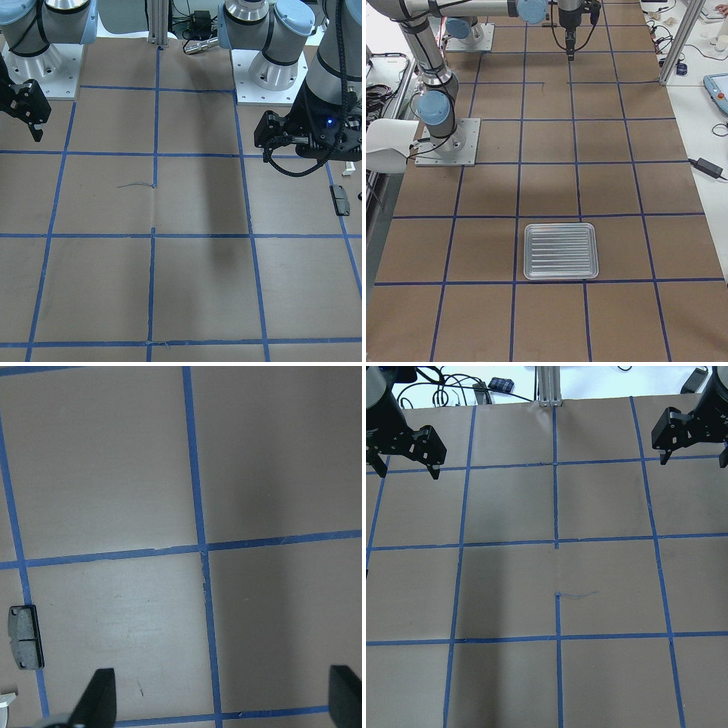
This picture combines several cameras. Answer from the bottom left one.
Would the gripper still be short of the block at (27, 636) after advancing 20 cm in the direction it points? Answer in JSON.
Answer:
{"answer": true}
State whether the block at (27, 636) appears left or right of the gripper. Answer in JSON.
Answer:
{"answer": "left"}
